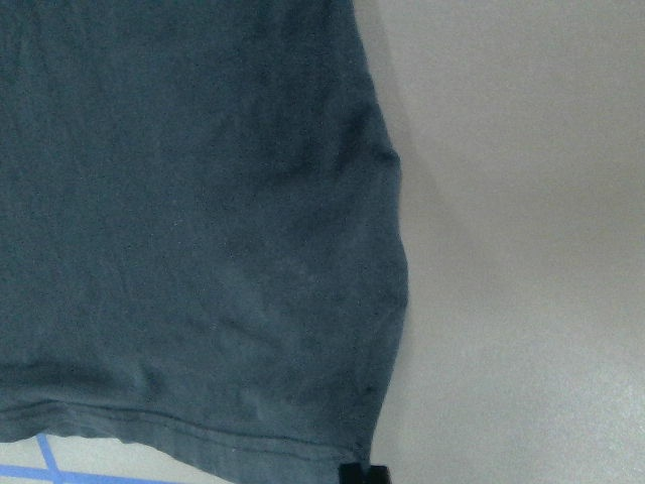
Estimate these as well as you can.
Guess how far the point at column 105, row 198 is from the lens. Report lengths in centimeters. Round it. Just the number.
25
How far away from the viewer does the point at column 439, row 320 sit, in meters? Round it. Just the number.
0.21
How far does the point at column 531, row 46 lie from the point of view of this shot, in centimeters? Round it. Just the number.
17
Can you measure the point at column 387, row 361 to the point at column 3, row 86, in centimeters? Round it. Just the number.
25
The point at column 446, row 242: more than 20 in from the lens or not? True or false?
false
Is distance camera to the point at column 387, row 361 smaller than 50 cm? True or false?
true
